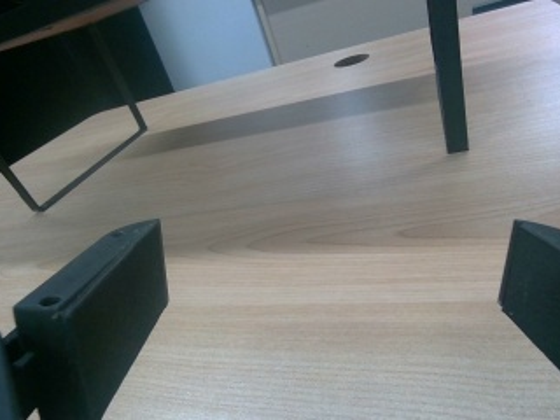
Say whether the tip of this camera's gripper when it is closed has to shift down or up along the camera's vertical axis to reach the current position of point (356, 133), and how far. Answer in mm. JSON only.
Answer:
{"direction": "up", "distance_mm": 72}

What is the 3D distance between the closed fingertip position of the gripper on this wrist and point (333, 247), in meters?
0.098

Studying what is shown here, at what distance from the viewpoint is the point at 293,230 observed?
235 millimetres

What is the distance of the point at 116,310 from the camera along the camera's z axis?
7.3 cm

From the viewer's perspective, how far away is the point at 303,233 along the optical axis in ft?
0.746

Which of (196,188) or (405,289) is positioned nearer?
(405,289)

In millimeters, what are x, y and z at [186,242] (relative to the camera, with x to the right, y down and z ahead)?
(-63, 22, 263)

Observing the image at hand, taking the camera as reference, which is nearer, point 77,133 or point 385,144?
point 385,144

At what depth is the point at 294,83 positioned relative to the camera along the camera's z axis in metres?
0.541

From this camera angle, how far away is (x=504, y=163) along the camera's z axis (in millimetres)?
221

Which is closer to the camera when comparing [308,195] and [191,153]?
[308,195]

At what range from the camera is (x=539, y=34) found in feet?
1.303

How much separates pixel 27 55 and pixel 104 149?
3.962 feet

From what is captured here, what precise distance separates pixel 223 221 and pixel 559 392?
20.8 cm

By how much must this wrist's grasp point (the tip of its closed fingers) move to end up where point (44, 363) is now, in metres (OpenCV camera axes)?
(-0.052, 0.018, -0.050)

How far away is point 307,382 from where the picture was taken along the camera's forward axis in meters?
0.145

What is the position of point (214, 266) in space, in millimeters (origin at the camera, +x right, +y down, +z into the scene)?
(-38, 34, 228)

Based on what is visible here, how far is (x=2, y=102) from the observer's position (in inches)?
51.36

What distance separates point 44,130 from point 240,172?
1.403 m

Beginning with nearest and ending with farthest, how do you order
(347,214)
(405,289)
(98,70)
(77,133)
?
(405,289), (347,214), (77,133), (98,70)

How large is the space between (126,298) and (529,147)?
0.802 feet

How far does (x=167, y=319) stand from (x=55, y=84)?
163.8 centimetres

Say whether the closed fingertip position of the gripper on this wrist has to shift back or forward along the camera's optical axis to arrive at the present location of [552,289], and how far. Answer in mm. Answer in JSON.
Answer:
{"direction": "back", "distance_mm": 36}

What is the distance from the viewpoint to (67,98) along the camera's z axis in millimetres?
1559

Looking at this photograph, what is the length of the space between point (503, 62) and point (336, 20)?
1.344 m

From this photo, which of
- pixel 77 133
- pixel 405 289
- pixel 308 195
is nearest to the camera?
pixel 405 289

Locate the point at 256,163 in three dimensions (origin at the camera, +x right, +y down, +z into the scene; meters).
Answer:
(-0.020, -0.041, 0.339)
